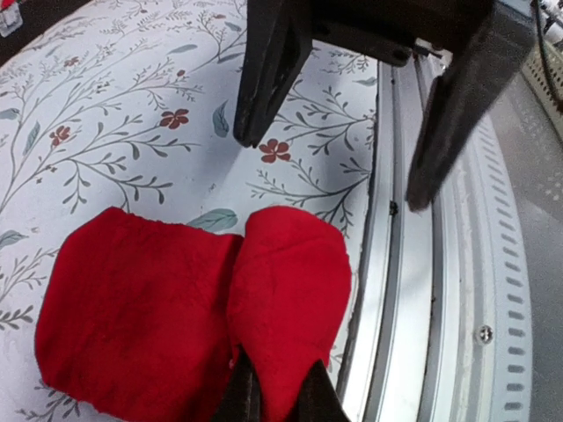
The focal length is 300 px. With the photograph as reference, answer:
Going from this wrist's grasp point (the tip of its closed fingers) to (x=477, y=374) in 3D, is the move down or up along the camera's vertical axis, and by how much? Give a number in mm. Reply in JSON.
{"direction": "down", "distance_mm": 34}

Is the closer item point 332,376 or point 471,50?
point 471,50

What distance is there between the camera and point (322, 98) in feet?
0.65

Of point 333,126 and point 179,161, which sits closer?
point 179,161

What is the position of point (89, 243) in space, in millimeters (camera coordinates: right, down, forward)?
(-77, 15, 106)

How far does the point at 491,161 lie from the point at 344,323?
7.57 inches

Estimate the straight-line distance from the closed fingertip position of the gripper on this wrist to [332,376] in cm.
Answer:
3.2

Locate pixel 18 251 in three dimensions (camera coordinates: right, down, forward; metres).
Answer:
(-0.126, 0.021, 0.106)

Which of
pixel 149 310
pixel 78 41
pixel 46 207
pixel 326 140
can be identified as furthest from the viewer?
pixel 78 41

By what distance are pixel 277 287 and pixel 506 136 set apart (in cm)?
29.2

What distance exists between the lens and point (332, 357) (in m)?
0.11

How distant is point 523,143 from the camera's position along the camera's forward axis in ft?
0.79

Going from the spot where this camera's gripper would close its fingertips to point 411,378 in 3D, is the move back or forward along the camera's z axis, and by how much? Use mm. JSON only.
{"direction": "forward", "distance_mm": 18}

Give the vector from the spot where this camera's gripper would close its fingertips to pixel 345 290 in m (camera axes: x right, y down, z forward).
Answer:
(0.022, -0.023, 0.004)

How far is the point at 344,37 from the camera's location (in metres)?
0.13

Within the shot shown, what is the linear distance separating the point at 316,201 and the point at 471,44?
102 mm

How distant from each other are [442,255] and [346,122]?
0.10 metres

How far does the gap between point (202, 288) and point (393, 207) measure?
0.373 ft

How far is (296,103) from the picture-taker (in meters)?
0.19

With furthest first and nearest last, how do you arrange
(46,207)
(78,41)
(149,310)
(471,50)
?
(78,41) > (46,207) > (149,310) > (471,50)

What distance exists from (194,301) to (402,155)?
6.14 inches

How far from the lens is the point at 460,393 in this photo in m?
0.11

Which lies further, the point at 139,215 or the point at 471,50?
the point at 139,215

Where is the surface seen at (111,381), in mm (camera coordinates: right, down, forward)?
(-57, 60, 79)

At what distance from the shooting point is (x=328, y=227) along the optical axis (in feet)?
0.34

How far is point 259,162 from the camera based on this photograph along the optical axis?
158mm

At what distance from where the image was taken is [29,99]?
0.15 metres
